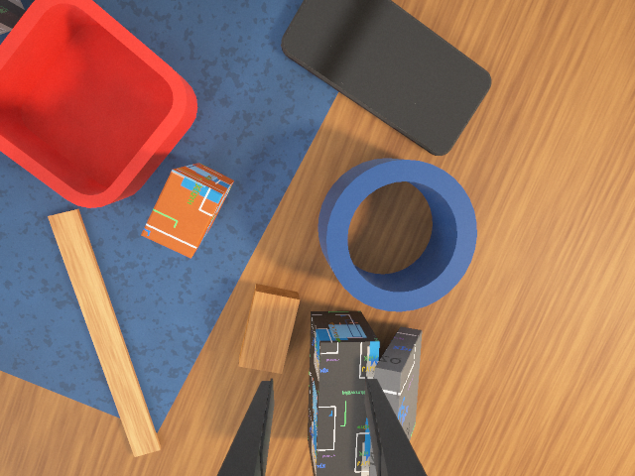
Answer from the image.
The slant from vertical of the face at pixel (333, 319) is 0 degrees.
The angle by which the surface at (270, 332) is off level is 0 degrees.
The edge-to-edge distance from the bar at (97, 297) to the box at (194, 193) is 66 mm.
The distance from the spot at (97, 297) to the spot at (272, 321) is 129 mm.
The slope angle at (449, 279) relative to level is 0 degrees.
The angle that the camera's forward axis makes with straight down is 13 degrees.
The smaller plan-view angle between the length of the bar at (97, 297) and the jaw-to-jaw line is 78 degrees.
